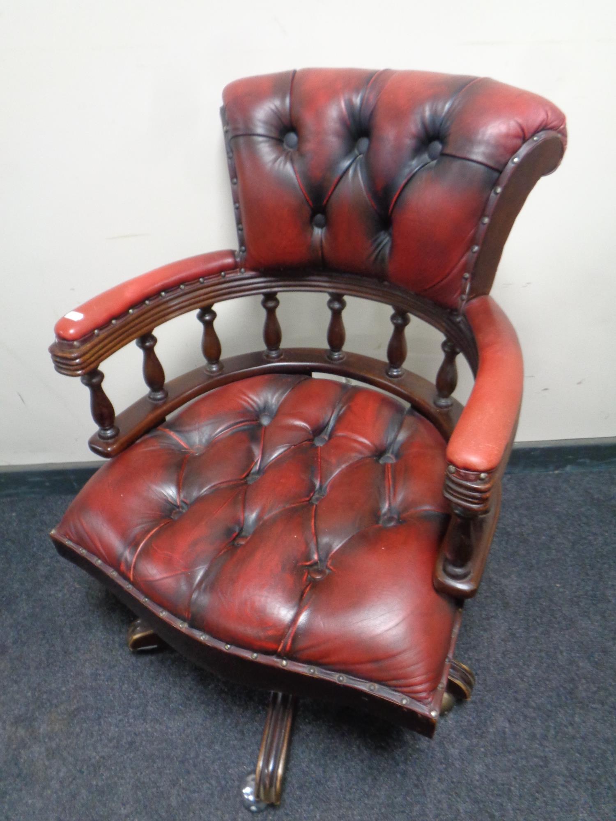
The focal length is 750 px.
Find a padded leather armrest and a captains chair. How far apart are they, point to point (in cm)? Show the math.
Padded leather armrest: pixel (139, 291), depth ~ 100.9 cm
Captains chair: pixel (297, 454), depth ~ 106.2 cm
Offset in the image plane ~ 30.5 cm
Depth offset = 106.2 - 100.9 = 5.3 cm
Distance = sqrt(offset in the image plane**2 + depth offset**2) = sqrt(30.5**2 + 5.3**2) = 31.0 cm
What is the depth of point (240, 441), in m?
1.082
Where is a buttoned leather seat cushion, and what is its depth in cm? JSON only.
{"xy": [286, 525], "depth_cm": 96.3}
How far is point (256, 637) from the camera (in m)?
0.876
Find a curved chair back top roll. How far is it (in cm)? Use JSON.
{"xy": [379, 172], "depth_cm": 98.4}
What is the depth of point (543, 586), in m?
1.349
